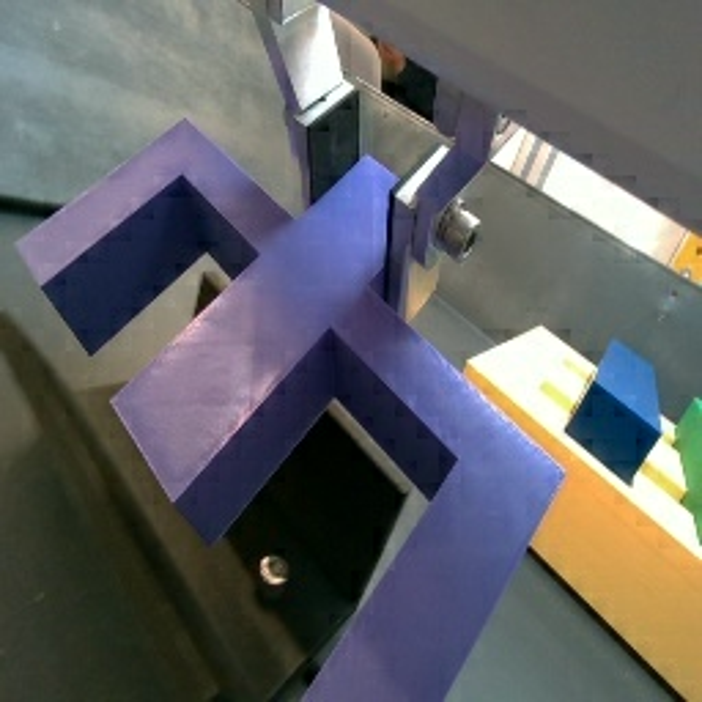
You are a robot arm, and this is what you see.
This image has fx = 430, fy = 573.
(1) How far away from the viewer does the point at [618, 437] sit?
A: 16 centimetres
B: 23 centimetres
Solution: B
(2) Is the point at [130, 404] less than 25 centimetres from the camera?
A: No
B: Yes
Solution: B
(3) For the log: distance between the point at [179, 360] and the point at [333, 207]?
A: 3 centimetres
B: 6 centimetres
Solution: B
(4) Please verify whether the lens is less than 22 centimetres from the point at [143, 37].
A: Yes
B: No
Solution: B
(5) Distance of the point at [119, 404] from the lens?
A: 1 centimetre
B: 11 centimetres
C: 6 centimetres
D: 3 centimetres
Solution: B
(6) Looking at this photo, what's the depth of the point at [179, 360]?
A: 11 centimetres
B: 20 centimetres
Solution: A
